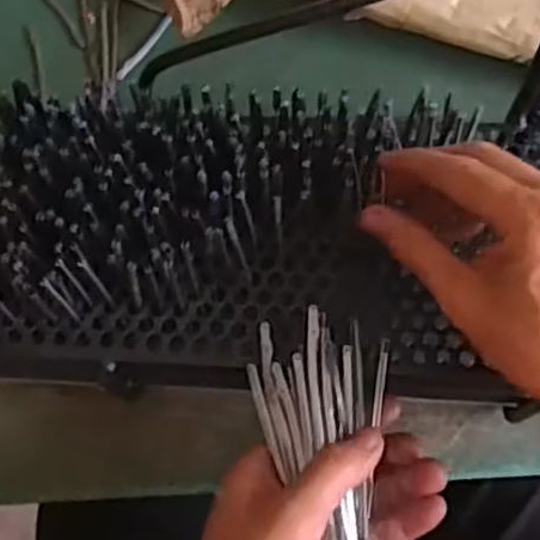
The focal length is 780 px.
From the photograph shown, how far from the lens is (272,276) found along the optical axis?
1.310 ft

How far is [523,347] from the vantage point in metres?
0.308

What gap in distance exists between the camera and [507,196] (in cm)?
30.1

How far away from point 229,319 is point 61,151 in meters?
0.118

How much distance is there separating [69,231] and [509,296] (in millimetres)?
199

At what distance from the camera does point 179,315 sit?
1.301 ft

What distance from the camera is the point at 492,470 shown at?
0.443 metres

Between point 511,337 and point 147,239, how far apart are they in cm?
17.4

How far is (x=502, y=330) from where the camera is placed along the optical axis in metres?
0.311

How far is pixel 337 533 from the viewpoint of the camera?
0.350 metres

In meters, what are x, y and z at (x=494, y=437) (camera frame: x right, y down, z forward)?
(0.125, 0.092, 0.446)

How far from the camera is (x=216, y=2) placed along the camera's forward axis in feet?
1.652

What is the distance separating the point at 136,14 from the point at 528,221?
14.29 inches

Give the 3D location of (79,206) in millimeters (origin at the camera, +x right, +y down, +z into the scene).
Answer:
(-91, -31, 370)

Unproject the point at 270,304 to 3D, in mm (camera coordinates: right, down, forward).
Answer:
(0, 16, 394)

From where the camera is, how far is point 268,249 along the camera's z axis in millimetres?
401

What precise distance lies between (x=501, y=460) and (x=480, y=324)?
0.517 feet
